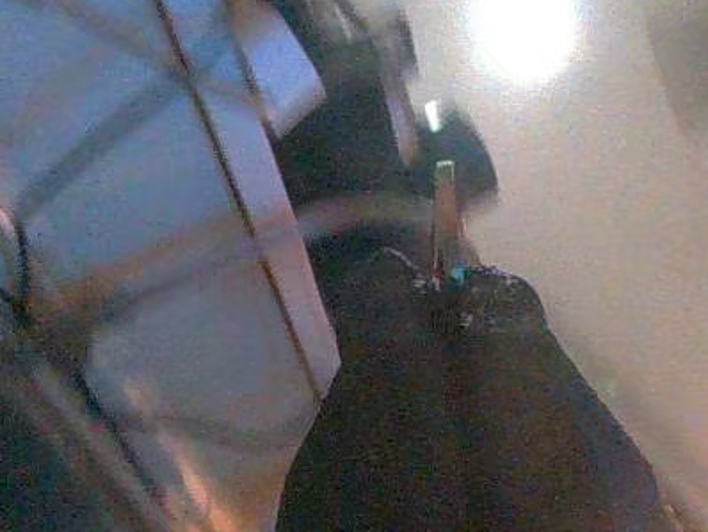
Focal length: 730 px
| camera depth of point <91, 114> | 18.2 inches |
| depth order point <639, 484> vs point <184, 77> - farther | Point <184, 77> |
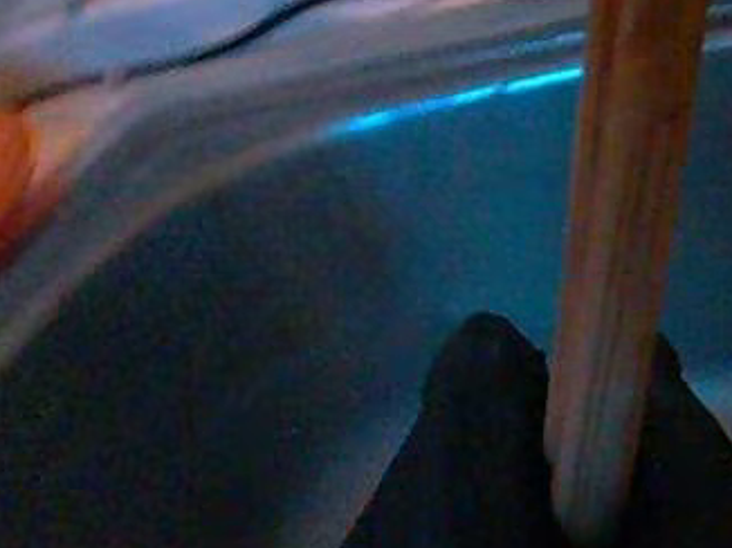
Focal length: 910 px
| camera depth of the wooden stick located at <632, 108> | 2.5 inches |
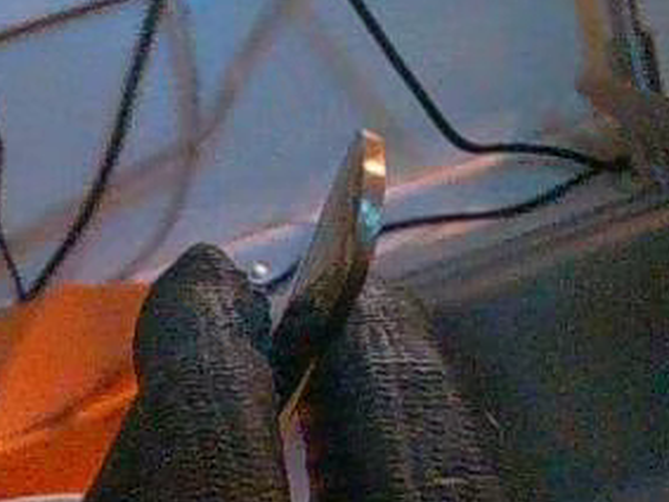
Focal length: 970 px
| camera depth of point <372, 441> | 2.8 inches |
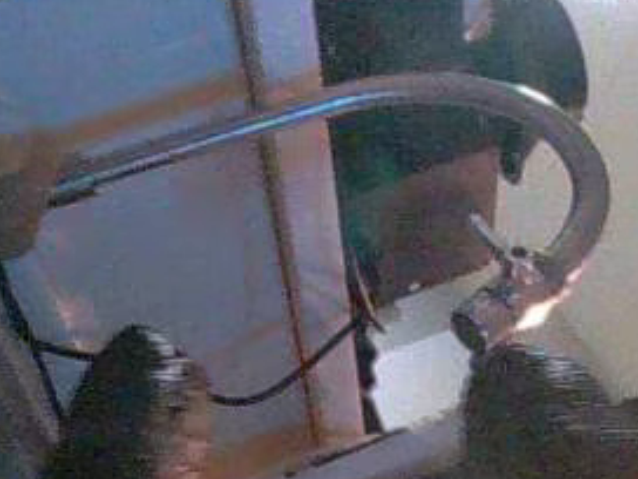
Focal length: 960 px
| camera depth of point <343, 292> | 26.6 inches |
